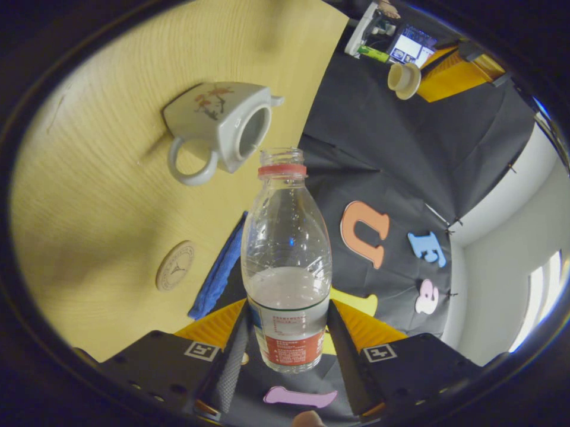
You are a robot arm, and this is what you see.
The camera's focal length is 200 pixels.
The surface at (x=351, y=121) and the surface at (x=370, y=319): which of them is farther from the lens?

the surface at (x=351, y=121)

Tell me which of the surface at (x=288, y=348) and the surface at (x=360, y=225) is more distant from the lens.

the surface at (x=360, y=225)

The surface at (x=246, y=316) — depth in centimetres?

approximately 10.9 cm

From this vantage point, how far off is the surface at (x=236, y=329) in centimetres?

approximately 8.6 cm

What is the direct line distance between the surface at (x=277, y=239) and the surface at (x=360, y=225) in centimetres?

approximately 79.5 cm

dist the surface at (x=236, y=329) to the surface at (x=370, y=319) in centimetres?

approximately 8.2 cm

